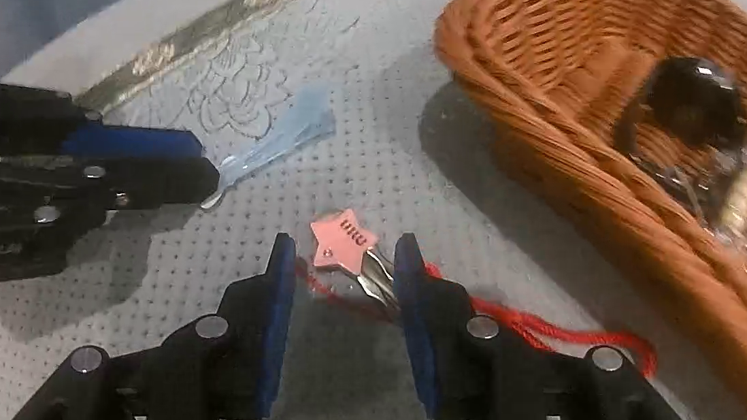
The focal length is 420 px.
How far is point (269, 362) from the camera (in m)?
0.076
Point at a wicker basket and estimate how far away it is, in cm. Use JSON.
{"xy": [554, 41], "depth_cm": 17.3}
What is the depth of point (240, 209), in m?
0.161
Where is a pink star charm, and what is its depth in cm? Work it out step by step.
Location: (343, 241)
Edges: (342, 211), (347, 272)
Size in pixels = √((347 - 342)² + (272 - 211)²) = 61 px
Physical size ≈ 2.1 cm
Depth = focal length × physical size / size in pixels = 420 × 2.1 / 61 = 14.5 cm
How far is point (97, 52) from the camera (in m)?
0.247
